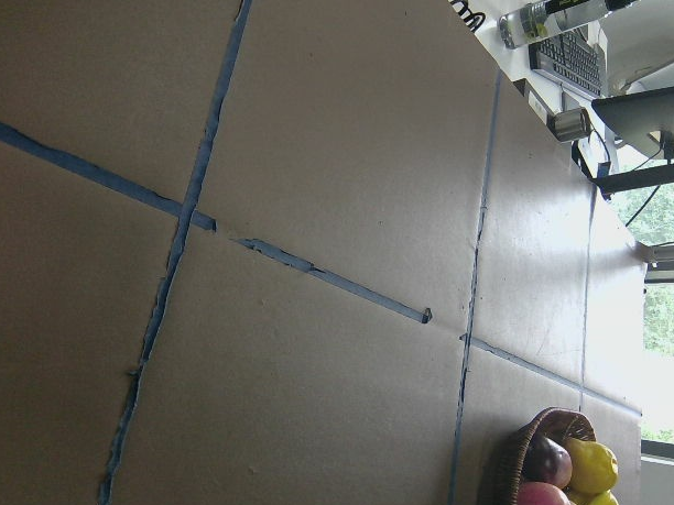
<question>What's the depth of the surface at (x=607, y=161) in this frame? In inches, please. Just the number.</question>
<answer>53.6</answer>
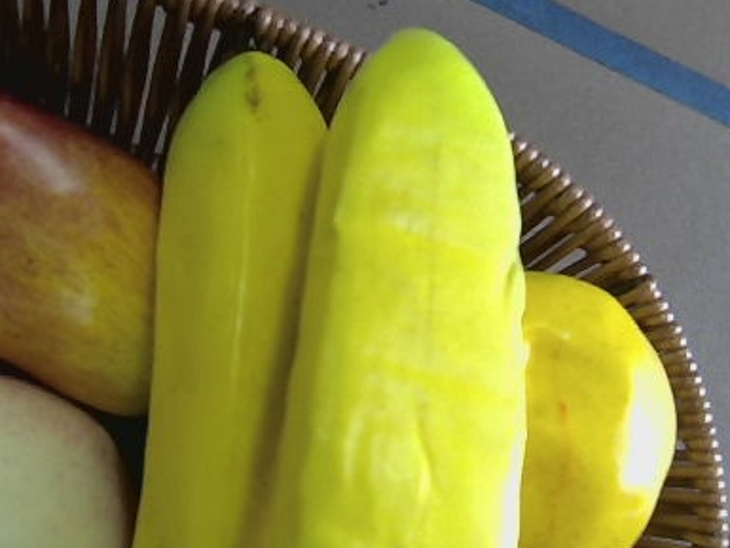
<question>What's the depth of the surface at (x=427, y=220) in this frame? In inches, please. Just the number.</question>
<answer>5.5</answer>
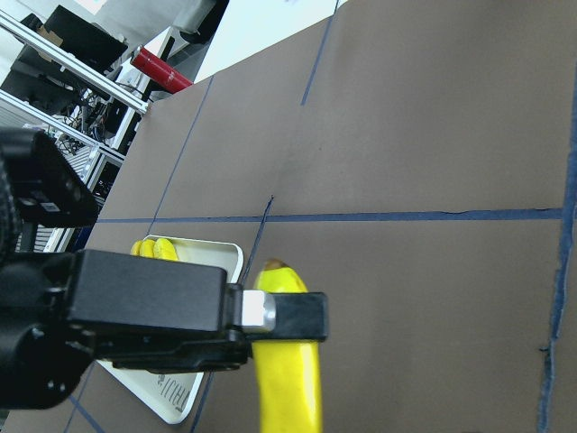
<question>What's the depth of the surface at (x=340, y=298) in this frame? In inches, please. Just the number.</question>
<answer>18.5</answer>
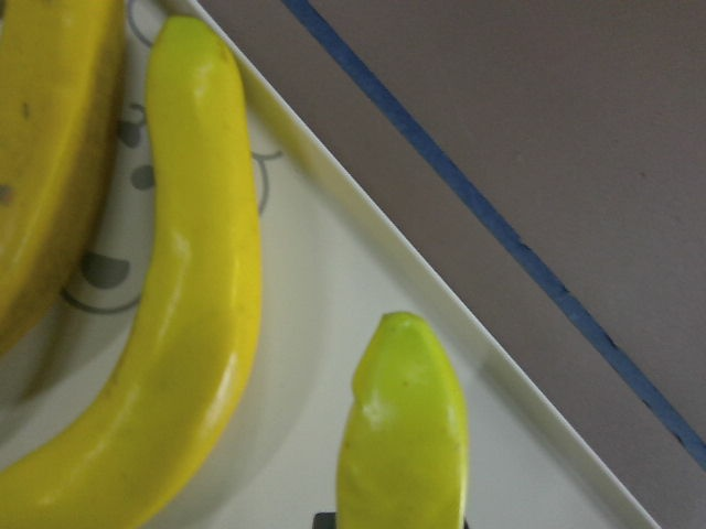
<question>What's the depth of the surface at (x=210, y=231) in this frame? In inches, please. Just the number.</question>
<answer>6.7</answer>
